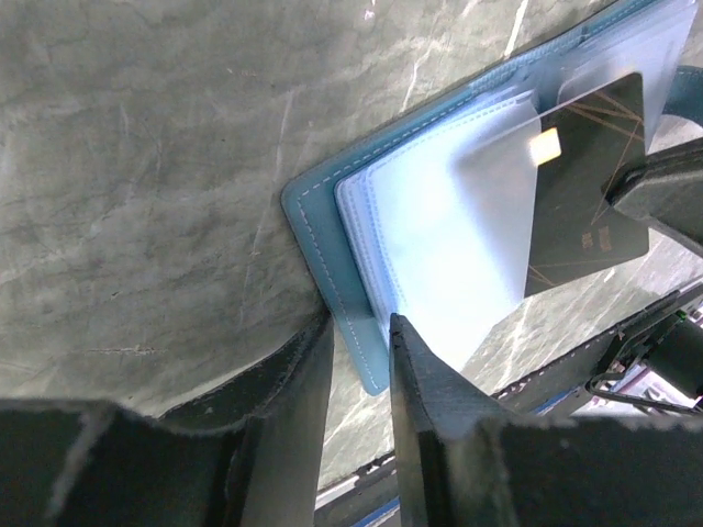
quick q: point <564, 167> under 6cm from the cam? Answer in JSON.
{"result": false}
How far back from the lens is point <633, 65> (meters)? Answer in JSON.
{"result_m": 0.140}
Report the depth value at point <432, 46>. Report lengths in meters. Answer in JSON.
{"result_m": 0.113}
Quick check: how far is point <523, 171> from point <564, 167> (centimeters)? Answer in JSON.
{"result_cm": 1.6}
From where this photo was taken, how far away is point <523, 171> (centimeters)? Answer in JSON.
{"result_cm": 14.0}
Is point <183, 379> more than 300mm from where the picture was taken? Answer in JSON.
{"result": false}
